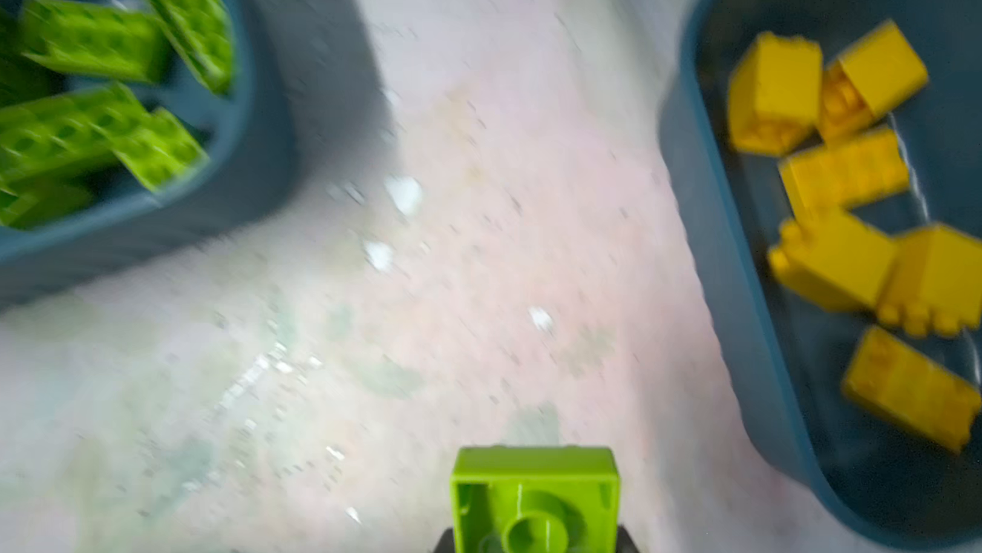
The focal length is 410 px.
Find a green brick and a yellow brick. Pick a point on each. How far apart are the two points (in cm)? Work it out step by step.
Green brick: at (89, 39), depth ≈ 21.8 cm
Yellow brick: at (896, 383), depth ≈ 21.2 cm
Offset in the image plane ≈ 45.6 cm
Depth offset = 21.8 − 21.2 = 0.6 cm
Straight-line distance = √(offset in the image plane² + depth offset²) = √(45.6² + 0.6²) = 45.6 cm
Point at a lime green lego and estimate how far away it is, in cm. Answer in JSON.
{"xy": [533, 499], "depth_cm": 7.3}
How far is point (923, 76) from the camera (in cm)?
21.3
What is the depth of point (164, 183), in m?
0.201
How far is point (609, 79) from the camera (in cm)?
24.1
